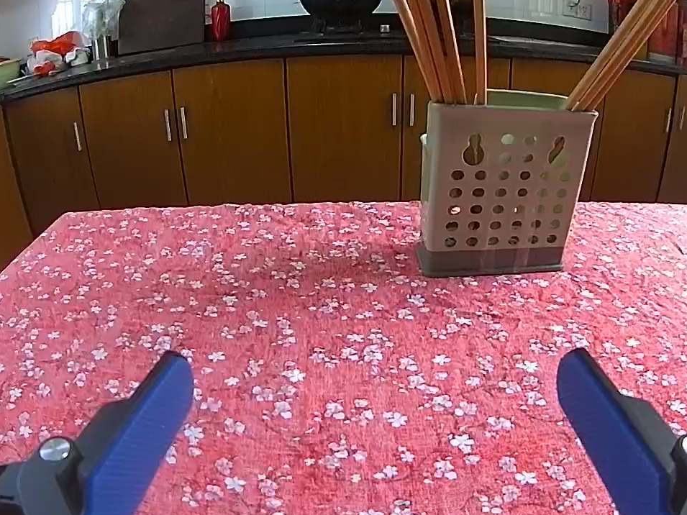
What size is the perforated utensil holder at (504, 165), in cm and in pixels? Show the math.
Actual size ≈ 15.2 cm
Opposite edges: (502, 272), (511, 91)
Size in pixels = sqrt((511 - 502)^2 + (272 - 91)^2) = 181 px
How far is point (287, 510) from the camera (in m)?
0.174
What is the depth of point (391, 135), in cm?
145.1
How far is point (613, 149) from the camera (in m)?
1.560
